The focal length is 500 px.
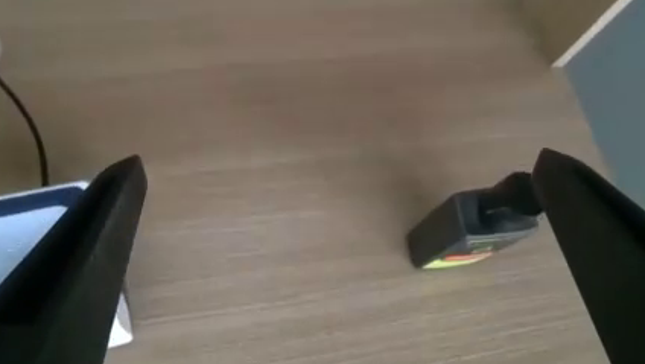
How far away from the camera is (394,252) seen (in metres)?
0.45

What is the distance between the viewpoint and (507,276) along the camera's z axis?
1.511 feet

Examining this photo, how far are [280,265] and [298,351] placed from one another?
0.236 feet

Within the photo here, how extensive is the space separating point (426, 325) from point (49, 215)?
311 millimetres

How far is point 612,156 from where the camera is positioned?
1522 millimetres

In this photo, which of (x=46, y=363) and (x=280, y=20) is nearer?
(x=46, y=363)

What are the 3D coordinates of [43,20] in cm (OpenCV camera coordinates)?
(-27.7, -16.0, 47.6)

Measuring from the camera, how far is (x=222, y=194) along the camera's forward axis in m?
0.44

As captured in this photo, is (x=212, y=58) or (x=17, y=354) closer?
(x=17, y=354)

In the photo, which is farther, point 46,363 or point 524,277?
point 524,277

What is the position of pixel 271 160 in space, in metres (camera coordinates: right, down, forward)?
(-0.048, -0.020, 0.462)

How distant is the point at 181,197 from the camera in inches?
16.90

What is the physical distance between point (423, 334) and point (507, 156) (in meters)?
0.21

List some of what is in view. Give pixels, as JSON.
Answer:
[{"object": "scanner", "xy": [26, 252]}]

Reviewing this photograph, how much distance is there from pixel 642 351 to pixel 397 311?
349 millimetres

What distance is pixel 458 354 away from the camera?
0.42 metres

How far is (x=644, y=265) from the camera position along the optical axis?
86mm

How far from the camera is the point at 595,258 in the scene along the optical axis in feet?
0.33
